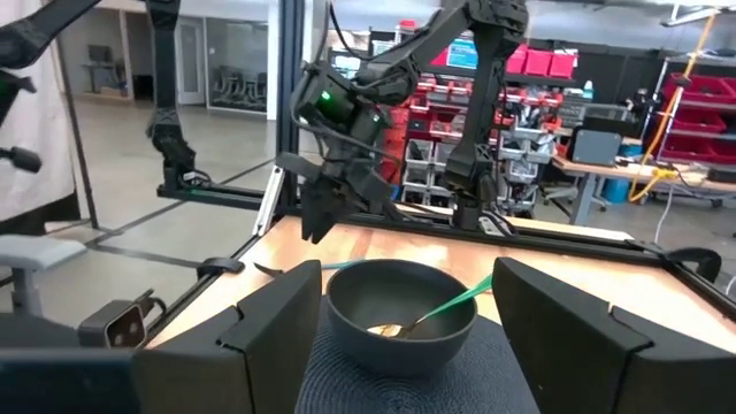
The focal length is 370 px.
In the displayed image, does the placemat at (478,385) lie down or up relative to the bowl at (386,291)? Answer: down
The green handle doesn't move. Which direction in the frame, up or down, does the placemat at (478,385) have to travel to reach it? Answer: up
Does the green handle have to shift right to be in line with the gripper, which stays put? Answer: No.
The placemat at (478,385) left of gripper? Answer: No.
Does forward motion of 30 cm put the gripper's fingertips on the far side of the point level with the green handle? Answer: Yes.
